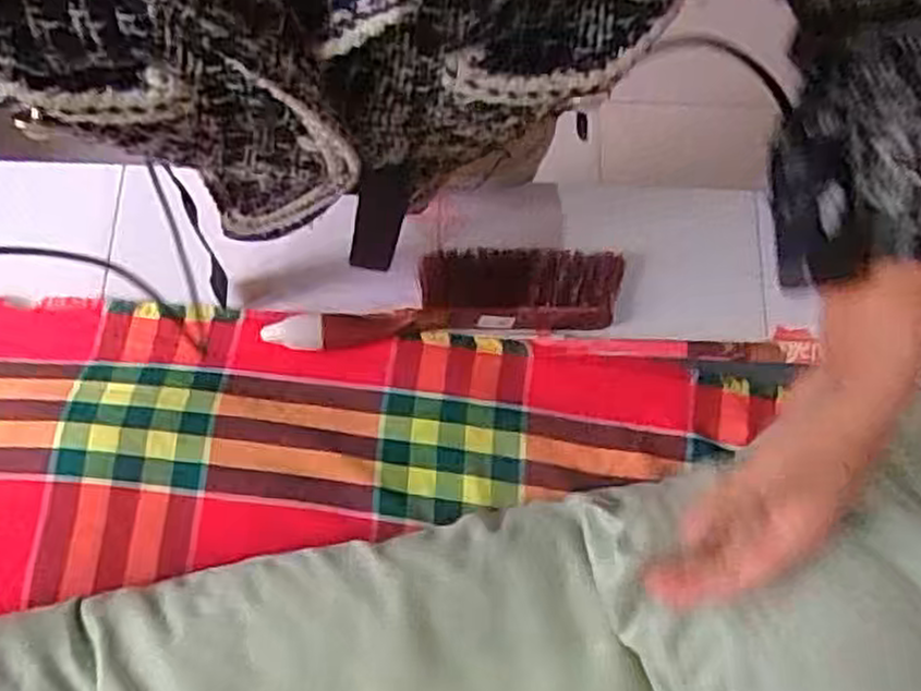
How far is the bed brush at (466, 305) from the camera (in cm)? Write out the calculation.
Opposite edges: (261, 328), (617, 300)
Real span across the view ≈ 31.5 cm
Span in the image = √((617 − 261)² + (328 − 300)²) = 357 px
Focal length ≈ 820 px
Depth = focal length × real span / span in the image = 820 × 31.5 / 357 = 72.4 cm
